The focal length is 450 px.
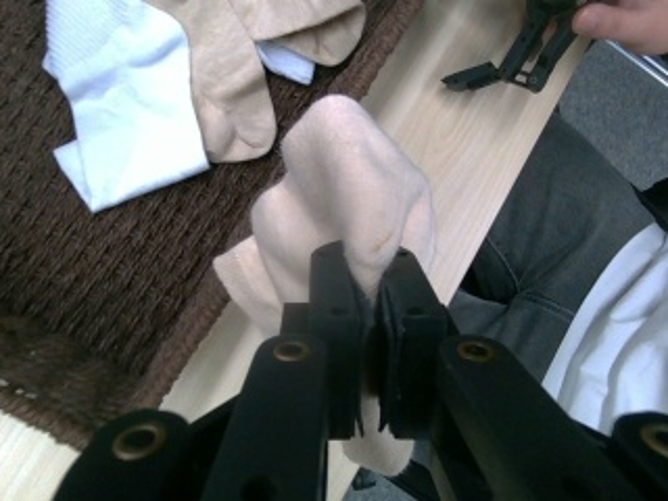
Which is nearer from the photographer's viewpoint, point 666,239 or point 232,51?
point 232,51

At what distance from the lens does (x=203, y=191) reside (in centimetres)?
31.7

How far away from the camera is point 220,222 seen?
0.32 m

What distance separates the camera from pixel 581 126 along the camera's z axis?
1226 mm

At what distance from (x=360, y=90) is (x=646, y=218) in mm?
428

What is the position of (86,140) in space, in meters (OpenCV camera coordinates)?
(-0.162, -0.072, 0.288)

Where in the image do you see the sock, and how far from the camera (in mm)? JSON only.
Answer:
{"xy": [347, 199], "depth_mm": 112}

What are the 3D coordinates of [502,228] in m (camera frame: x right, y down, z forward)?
(0.183, -0.024, 0.504)

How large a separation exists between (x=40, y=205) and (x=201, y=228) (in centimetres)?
10.5

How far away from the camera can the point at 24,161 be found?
29.0 centimetres

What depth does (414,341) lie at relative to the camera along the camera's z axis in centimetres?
8.1

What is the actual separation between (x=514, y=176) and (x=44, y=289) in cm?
36.4

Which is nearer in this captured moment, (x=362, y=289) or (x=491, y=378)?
(x=491, y=378)

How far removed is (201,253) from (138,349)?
0.08 meters

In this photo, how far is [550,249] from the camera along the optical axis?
493 mm

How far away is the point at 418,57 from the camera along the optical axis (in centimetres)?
36.9

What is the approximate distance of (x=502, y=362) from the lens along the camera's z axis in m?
0.07

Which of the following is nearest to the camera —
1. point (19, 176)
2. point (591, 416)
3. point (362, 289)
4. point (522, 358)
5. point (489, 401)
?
point (489, 401)
